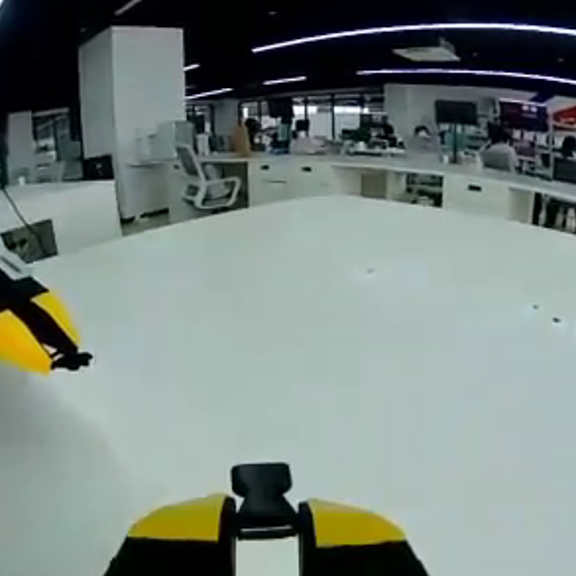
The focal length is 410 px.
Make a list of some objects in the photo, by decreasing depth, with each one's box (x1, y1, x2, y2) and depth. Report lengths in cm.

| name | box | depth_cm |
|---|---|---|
| black computer monitor | [267, 98, 295, 122] | 476.2 |
| black computer monitor | [434, 100, 478, 126] | 413.5 |
| black computer monitor | [499, 100, 548, 132] | 360.9 |
| white office chair | [177, 145, 242, 210] | 329.1 |

